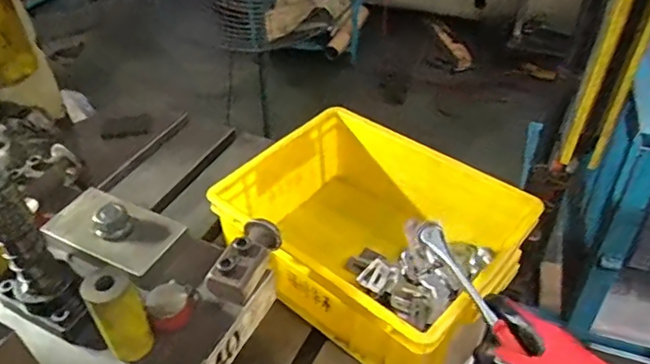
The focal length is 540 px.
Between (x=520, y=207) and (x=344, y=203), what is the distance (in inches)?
10.90

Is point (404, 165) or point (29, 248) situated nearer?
point (29, 248)

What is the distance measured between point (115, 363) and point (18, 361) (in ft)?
0.27

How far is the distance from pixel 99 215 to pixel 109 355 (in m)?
0.16

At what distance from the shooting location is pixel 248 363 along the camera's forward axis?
624mm

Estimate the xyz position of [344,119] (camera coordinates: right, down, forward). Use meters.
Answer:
(0.029, -0.095, 0.824)

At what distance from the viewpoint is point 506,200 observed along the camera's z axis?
0.70m

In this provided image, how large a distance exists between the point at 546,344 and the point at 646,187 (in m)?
0.43

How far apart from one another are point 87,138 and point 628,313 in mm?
1084

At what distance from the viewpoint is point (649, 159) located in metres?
0.75

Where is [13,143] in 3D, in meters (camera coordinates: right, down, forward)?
(-0.488, -0.061, 0.830)

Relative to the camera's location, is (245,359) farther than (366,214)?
No

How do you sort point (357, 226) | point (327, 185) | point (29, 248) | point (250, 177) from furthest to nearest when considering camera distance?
1. point (327, 185)
2. point (357, 226)
3. point (250, 177)
4. point (29, 248)

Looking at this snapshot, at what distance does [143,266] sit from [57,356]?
0.12m

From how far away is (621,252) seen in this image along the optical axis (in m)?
0.87

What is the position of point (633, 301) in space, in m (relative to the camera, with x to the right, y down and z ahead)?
(0.589, 0.229, 1.041)

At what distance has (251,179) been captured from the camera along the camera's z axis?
73.3cm

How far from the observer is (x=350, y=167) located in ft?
2.95

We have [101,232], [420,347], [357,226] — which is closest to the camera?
[420,347]

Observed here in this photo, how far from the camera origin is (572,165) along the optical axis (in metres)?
0.84

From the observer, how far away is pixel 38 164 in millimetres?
666

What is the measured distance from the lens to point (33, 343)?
52.2cm

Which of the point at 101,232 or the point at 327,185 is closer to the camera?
the point at 101,232
